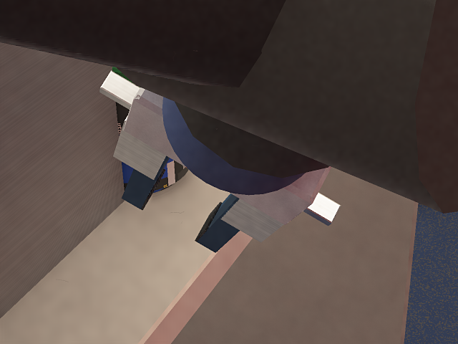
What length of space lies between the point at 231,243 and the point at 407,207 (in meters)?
0.517

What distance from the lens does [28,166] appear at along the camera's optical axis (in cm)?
57.0

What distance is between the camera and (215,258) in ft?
2.082

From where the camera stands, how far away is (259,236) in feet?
1.453

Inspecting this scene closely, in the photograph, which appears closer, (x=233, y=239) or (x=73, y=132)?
(x=73, y=132)

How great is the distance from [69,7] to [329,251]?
104.6 centimetres

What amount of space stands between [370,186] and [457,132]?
3.073 ft

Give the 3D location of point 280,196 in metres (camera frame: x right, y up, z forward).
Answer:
(0.019, -0.009, 0.360)

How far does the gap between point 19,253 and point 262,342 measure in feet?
2.662

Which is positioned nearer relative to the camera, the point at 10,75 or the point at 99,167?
the point at 10,75

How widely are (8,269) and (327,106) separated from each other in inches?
16.04

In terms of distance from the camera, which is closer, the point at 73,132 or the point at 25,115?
the point at 25,115

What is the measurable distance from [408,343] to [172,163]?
1210 mm

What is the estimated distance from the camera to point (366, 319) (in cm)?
124.4

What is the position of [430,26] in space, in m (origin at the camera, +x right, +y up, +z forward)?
(0.038, 0.027, 0.181)

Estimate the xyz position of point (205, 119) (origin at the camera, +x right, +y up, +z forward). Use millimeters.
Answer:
(-7, 15, 281)

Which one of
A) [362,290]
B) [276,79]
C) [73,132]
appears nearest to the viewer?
[276,79]

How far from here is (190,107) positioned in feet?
0.851

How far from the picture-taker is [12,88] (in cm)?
53.9

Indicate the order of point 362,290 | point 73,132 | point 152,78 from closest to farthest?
point 152,78 < point 73,132 < point 362,290

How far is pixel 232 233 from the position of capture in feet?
1.516

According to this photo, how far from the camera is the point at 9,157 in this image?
55.2 cm

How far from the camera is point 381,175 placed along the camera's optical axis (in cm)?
21.5
